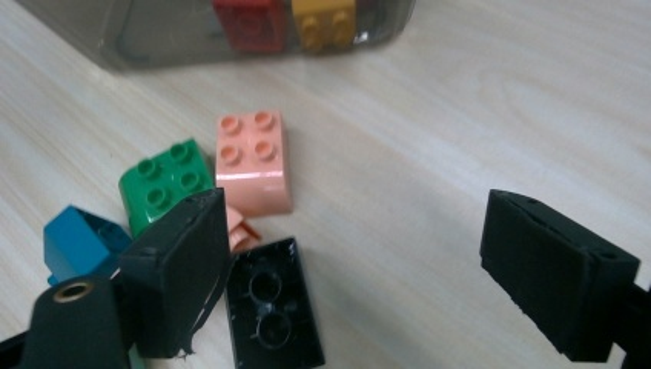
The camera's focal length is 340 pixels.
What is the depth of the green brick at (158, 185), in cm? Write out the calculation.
Physical span ≈ 4.3 cm
Endpoints: (125, 207), (202, 157)
Span in pixels = sqrt((202 - 125)^2 + (207 - 157)^2) = 92 px
Depth = focal length * physical span / span in pixels = 340 * 4.3 / 92 = 15.9 cm
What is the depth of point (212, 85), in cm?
19.7
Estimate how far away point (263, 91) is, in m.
0.192
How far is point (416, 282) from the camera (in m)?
0.147
